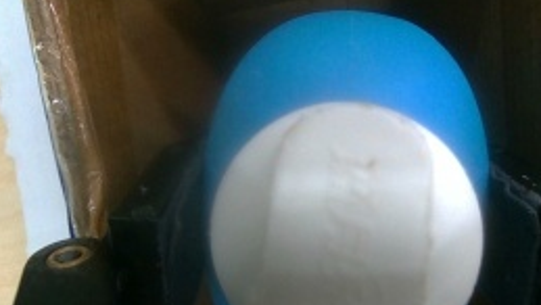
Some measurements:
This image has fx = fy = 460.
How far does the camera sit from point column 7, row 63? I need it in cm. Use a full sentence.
Looking through the camera, point column 7, row 63 is about 27.1 centimeters away.

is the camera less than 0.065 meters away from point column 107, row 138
no

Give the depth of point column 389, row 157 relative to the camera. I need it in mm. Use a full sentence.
Point column 389, row 157 is at a depth of 69 millimeters.

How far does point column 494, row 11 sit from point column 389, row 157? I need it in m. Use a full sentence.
Point column 389, row 157 and point column 494, row 11 are 0.071 meters apart.

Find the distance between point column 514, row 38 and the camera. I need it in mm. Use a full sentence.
The range from the camera to point column 514, row 38 is 106 millimeters.

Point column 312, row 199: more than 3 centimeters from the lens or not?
yes

